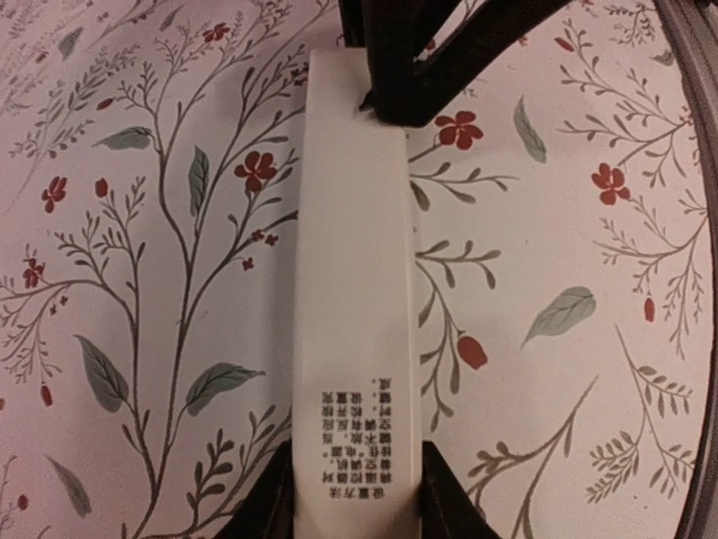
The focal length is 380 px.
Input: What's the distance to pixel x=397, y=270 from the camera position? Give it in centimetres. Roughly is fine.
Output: The camera sees pixel x=397, y=270 at a depth of 9 cm.
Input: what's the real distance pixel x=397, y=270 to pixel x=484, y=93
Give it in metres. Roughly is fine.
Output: The distance separating pixel x=397, y=270 and pixel x=484, y=93 is roughly 0.09 m.
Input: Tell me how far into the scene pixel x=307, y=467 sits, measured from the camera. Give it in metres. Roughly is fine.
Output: Relative to the camera, pixel x=307, y=467 sits at a depth of 0.07 m.
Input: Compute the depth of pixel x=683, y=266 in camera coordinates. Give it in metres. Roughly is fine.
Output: Pixel x=683, y=266 sits 0.11 m from the camera.
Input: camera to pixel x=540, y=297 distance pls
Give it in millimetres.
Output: Pixel x=540, y=297 sits 110 mm from the camera.
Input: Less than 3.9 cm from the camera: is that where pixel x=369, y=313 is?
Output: nope
